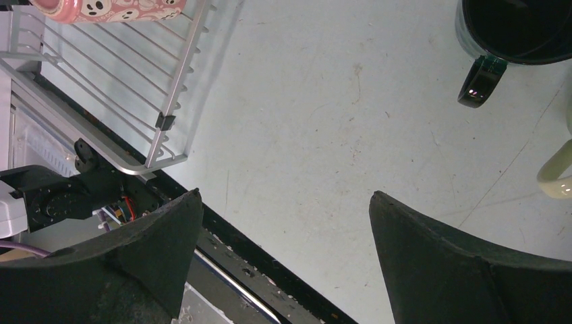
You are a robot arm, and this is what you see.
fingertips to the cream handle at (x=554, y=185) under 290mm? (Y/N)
Y

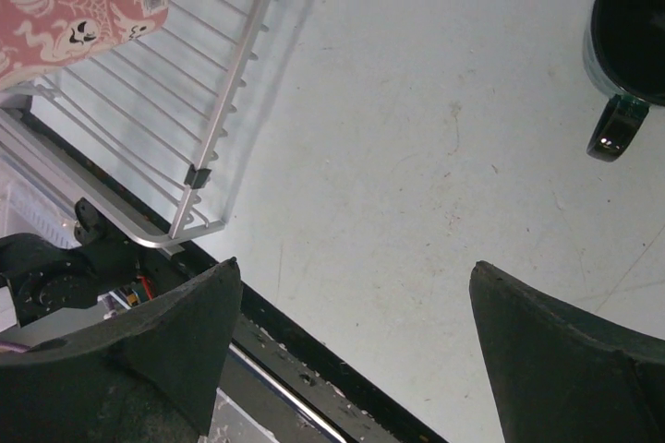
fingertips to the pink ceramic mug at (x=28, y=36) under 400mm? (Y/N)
Y

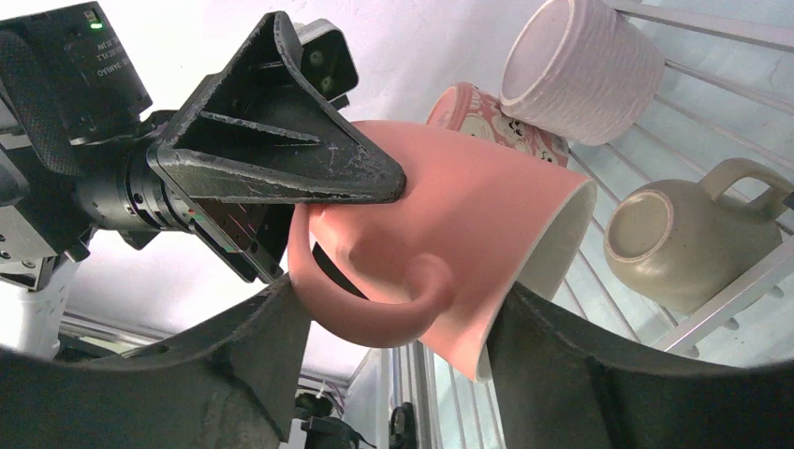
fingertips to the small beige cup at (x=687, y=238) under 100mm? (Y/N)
N

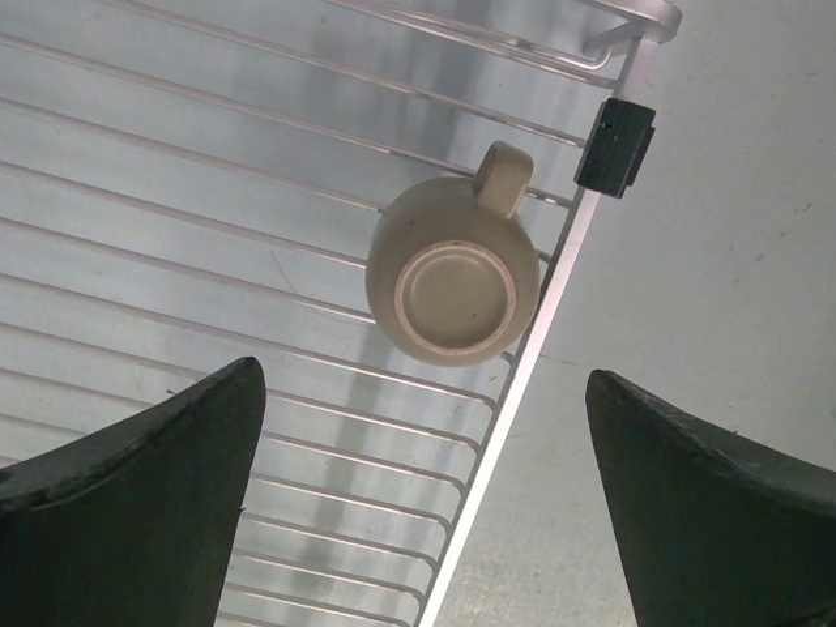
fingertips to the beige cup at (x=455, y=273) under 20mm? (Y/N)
N

